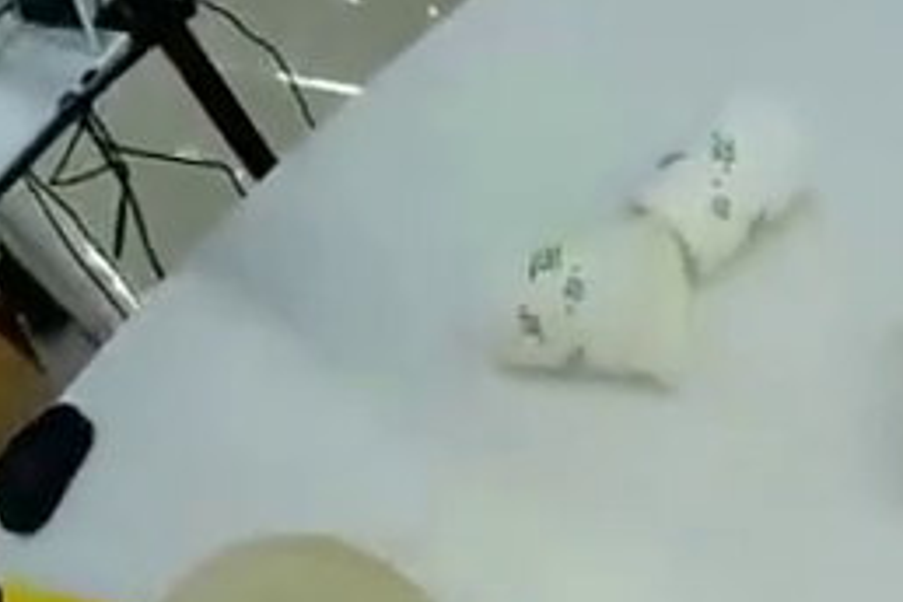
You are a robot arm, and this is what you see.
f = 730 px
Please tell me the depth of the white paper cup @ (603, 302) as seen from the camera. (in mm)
308 mm
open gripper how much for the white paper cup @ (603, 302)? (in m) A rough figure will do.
0.06 m
